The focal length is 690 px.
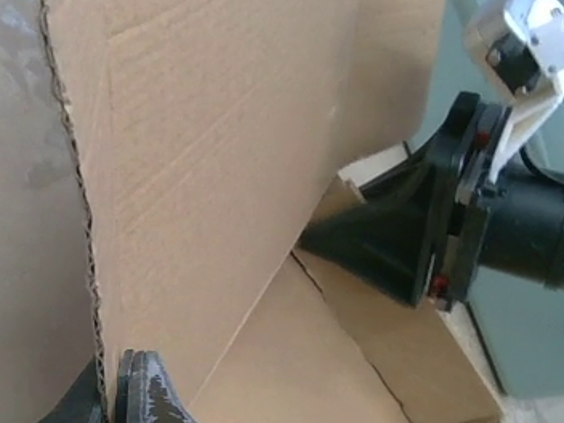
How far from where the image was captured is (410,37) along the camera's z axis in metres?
0.393

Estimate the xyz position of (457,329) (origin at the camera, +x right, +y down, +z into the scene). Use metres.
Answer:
(0.139, 0.097, 0.587)

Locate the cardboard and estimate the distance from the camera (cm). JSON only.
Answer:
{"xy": [228, 68], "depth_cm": 21.0}

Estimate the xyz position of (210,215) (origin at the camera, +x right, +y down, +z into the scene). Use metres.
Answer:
(-0.023, 0.001, 0.218)

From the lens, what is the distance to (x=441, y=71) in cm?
61.4

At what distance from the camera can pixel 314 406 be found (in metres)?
0.403

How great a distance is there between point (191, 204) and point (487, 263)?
208 mm

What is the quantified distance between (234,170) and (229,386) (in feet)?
0.533

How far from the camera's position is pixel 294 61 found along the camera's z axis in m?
0.277

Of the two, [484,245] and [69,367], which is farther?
[484,245]

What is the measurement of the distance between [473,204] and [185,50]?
0.656 ft

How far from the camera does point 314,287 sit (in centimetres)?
44.8

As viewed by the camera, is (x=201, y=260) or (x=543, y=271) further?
(x=543, y=271)

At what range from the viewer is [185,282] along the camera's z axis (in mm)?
207

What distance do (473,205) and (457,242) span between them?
0.077 ft

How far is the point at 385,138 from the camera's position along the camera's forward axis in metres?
0.417

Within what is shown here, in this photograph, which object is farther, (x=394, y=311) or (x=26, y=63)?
(x=394, y=311)

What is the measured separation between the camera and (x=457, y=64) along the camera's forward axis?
0.604 m
